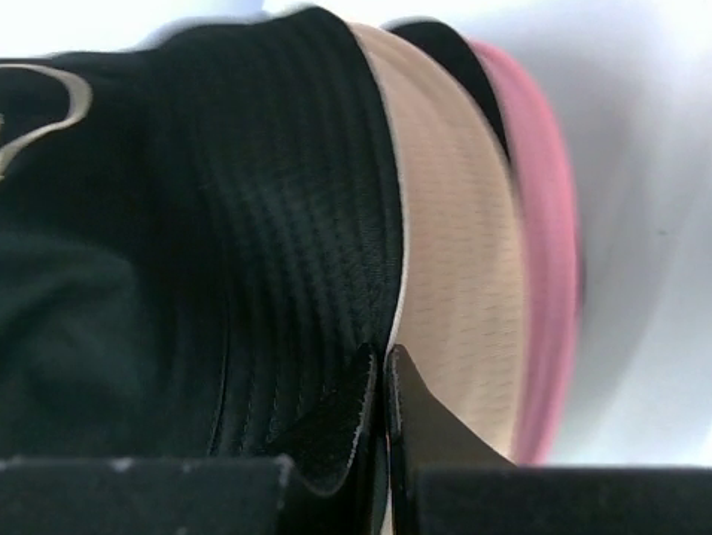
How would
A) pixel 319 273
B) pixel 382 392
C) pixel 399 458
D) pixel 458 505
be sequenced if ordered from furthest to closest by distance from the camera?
pixel 319 273, pixel 382 392, pixel 399 458, pixel 458 505

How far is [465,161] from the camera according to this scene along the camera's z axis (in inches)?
6.13

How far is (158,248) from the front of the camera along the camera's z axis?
14.1cm

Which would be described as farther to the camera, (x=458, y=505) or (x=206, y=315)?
(x=206, y=315)

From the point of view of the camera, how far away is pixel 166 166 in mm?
148

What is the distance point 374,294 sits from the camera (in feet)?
0.452

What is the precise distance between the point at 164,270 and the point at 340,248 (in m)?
0.041

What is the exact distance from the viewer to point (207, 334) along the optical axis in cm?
13.9

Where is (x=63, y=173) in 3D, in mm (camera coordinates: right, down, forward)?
(-69, -22, 143)

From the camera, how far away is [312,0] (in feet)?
1.694

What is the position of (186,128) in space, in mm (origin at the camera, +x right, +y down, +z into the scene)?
(-42, -35, 150)

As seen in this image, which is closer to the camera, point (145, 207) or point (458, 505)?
point (458, 505)

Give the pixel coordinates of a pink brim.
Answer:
[553, 285]

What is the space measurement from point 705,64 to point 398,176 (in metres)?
0.163

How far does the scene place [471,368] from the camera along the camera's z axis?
5.93 inches

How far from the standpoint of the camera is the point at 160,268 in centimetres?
13.9

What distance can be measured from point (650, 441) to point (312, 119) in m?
0.190

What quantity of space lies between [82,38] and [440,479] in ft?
2.222
